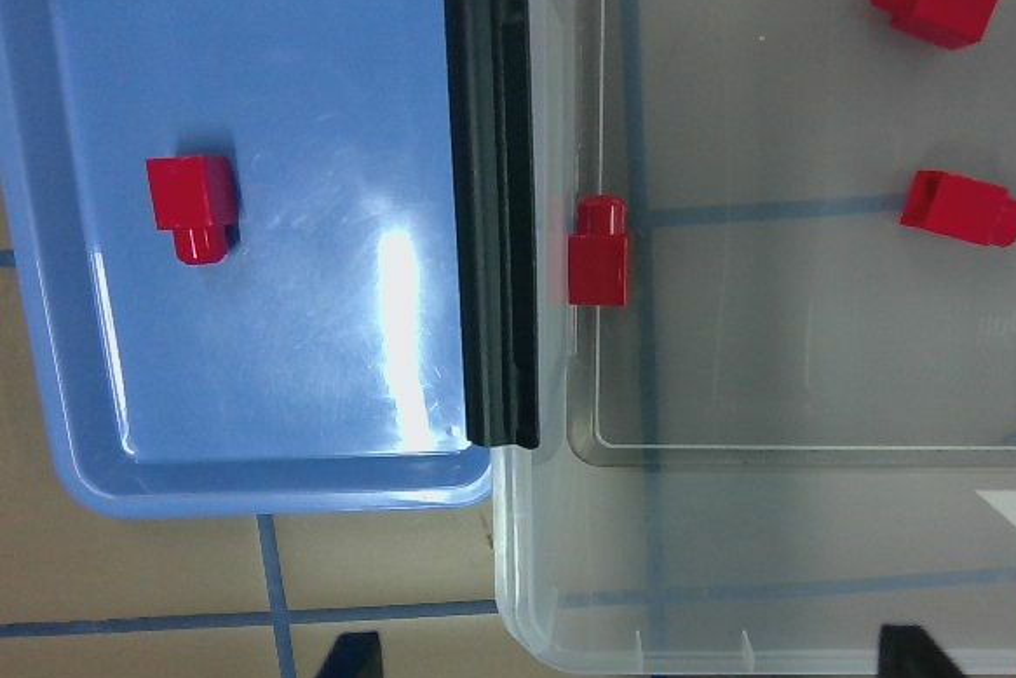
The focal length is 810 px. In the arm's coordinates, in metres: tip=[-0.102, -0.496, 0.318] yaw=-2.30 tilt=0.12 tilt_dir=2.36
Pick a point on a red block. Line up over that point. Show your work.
Red block: at (192, 187)
Spot straight below the gripper: (587, 330)
Offset right in the image ≈ -0.209 m
Offset up in the image ≈ 0.085 m
Image right, in the arm's axes = (cos(yaw), sin(yaw)) = (cos(-2.30), sin(-2.30)) = (-0.666, -0.746)
Image up, in the arm's axes = (-sin(yaw), cos(yaw)) = (0.746, -0.666)
Move = offset right · image right + offset up · image up = -0.209 · (-0.666, -0.746) + 0.085 · (0.746, -0.666) = (0.203, 0.099) m
Target = tip + move = (-0.102, -0.496) + (0.203, 0.099) = (0.101, -0.397) m
Distance to move = √(0.203² + 0.099²) = 0.226 m
Lined up before moving (within 0.02 m)? 0.226 ≥ 0.02, so no
